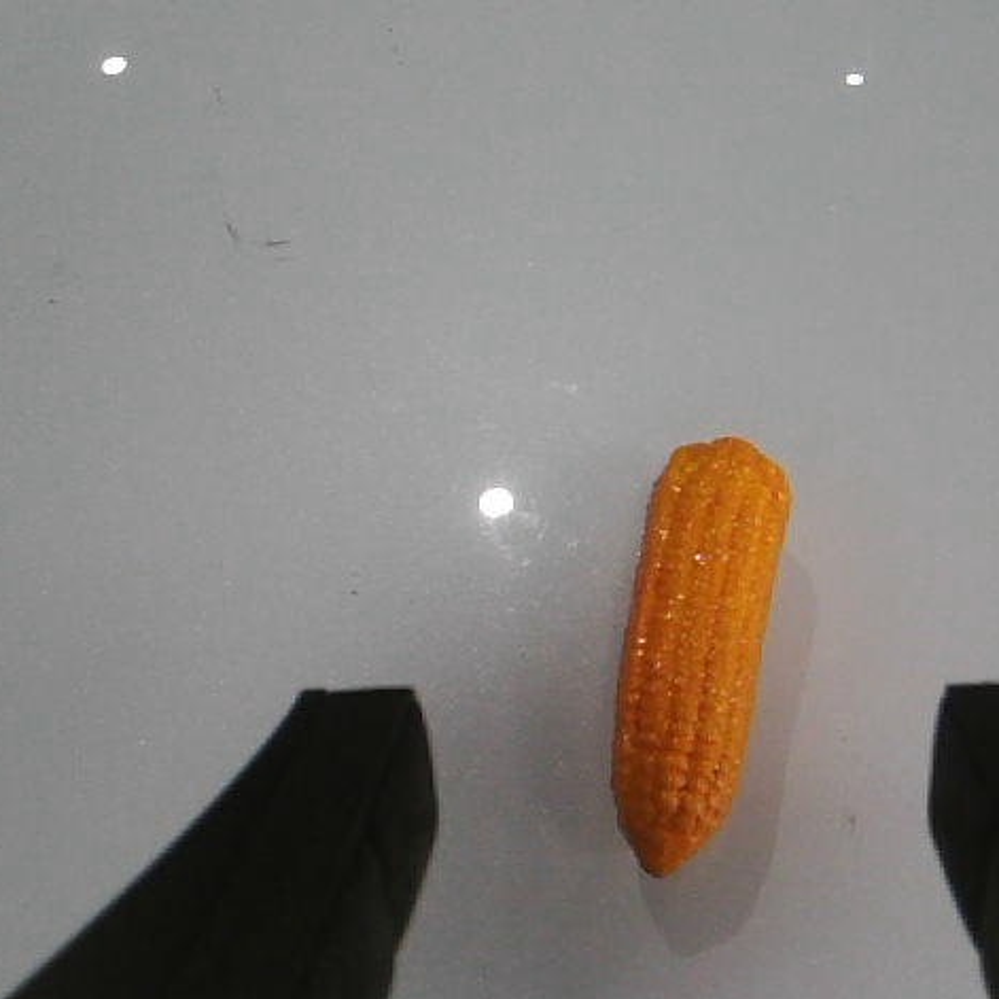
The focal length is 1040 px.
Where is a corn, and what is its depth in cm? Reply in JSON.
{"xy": [722, 497], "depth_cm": 32.7}
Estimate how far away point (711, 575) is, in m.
0.315
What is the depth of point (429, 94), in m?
0.501
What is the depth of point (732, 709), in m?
0.301
